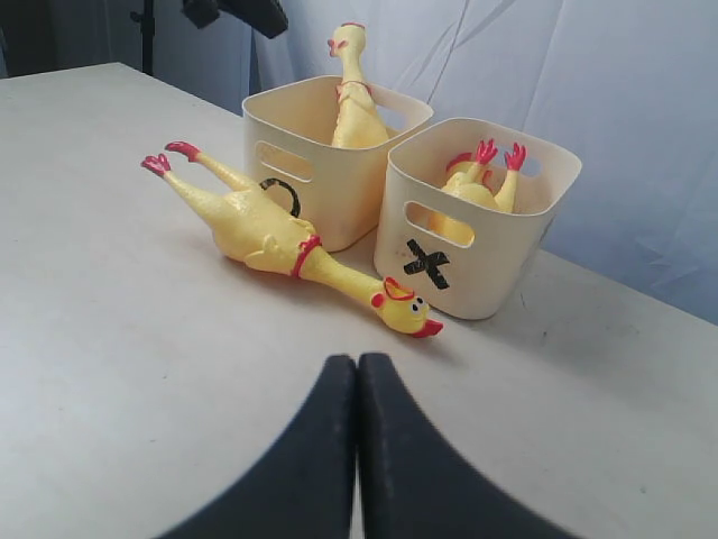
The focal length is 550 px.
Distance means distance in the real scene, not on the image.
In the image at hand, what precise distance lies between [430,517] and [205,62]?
4.906 feet

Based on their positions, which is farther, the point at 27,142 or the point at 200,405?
the point at 27,142

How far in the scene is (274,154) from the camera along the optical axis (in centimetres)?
62.2

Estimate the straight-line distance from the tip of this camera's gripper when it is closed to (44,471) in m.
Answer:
0.37

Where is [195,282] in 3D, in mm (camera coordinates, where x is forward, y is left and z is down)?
(584, 170, 38)

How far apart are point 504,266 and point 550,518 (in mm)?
229

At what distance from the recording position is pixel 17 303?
51.7 centimetres

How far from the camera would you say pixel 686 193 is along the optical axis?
2.466 feet

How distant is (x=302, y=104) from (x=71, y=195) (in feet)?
1.02

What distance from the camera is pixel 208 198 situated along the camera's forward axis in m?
0.59

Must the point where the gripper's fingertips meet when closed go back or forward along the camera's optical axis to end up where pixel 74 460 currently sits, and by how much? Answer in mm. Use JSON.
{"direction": "forward", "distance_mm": 278}

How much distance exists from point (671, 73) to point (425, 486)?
79.5cm

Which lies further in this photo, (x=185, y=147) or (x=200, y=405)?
(x=185, y=147)

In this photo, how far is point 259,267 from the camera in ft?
1.93

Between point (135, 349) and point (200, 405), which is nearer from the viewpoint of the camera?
point (200, 405)

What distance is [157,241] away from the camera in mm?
633

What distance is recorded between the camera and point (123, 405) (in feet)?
1.45

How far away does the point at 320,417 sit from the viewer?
0.09m

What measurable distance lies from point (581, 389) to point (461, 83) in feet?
1.76

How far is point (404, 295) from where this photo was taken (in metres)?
0.54

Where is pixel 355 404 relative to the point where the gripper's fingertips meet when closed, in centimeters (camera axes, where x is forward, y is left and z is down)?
(-2.6, 0.0, -0.5)

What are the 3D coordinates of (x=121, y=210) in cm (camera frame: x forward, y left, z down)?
(67.5, 28.5, -4.3)

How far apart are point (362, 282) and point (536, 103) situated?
45.2 cm

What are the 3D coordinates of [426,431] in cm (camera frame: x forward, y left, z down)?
(8.5, -1.1, 2.8)

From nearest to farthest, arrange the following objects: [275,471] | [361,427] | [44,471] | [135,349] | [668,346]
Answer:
[275,471] < [361,427] < [44,471] < [135,349] < [668,346]

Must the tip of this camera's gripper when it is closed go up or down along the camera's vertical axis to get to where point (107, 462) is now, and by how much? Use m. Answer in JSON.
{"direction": "down", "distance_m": 0.123}

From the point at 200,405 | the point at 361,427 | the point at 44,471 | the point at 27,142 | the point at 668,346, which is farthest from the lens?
the point at 27,142
